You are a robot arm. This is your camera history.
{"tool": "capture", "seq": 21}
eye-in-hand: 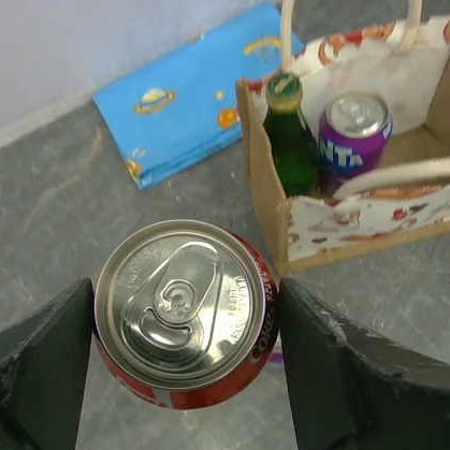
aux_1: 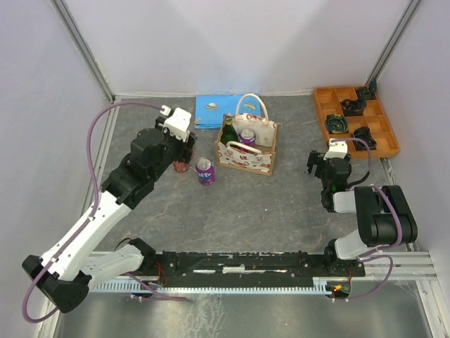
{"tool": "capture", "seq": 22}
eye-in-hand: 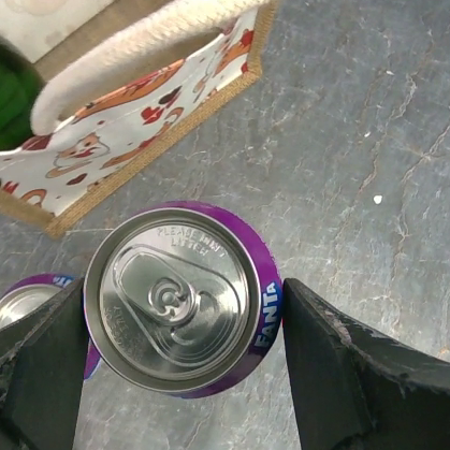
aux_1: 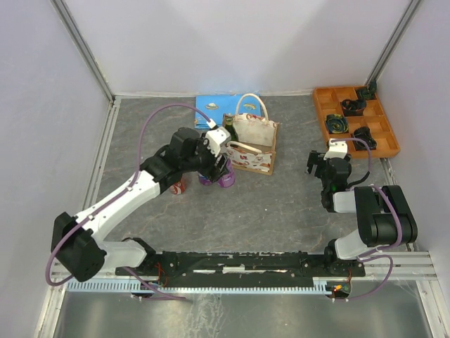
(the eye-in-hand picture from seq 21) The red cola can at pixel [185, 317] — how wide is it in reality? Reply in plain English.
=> Just about 5.8 cm.
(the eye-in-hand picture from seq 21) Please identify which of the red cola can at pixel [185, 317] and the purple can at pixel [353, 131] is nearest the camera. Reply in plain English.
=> The red cola can is nearer the lens.
